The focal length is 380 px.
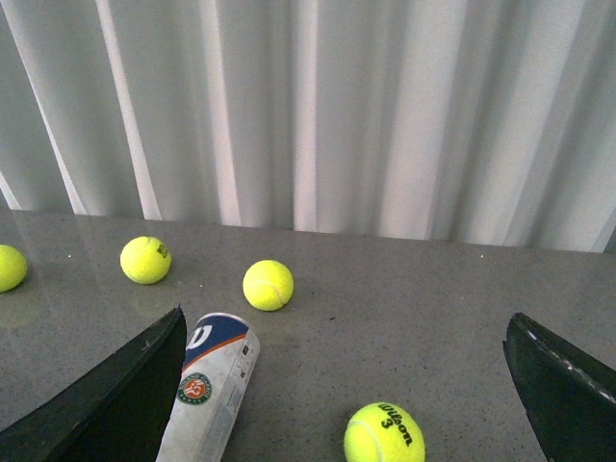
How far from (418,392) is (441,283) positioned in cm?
21.1

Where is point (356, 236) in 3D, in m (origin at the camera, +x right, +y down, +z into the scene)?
(0.088, 0.001, 0.698)

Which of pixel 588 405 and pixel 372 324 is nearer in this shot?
pixel 588 405

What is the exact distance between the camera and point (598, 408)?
7.2cm

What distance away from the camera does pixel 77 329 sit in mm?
483

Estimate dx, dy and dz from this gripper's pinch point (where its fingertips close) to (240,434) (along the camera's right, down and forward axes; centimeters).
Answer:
(-7.4, 17.1, 27.0)

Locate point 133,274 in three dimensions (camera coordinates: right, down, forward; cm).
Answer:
(-24.7, 5.5, 53.9)

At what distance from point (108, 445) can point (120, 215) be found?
777 millimetres

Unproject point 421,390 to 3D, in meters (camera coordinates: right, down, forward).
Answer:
(0.122, 0.168, 0.414)

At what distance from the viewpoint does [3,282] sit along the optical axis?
1.713 ft

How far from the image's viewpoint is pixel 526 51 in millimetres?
544

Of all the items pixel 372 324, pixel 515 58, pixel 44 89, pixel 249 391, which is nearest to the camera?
pixel 249 391

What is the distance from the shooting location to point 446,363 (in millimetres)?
448

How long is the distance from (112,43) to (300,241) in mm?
421

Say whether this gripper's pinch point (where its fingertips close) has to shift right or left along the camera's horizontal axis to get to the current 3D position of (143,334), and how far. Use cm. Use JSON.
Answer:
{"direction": "left", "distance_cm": 4.5}

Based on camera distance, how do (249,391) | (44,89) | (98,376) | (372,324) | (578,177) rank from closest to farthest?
(98,376) → (249,391) → (372,324) → (44,89) → (578,177)

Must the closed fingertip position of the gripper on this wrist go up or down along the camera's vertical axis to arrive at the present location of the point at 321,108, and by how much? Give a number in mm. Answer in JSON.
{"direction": "up", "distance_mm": 219}

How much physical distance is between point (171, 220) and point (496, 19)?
0.63 m

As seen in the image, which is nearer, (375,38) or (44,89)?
(375,38)

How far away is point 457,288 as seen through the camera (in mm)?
573

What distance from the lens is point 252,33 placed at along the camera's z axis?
1.855 ft

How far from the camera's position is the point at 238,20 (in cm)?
54.9

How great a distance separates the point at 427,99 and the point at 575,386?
1.860ft

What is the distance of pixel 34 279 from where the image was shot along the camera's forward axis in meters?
0.57

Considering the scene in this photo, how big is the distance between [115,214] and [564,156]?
2.709 feet

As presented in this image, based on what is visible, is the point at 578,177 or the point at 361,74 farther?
the point at 578,177

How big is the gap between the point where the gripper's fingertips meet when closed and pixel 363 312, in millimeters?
434
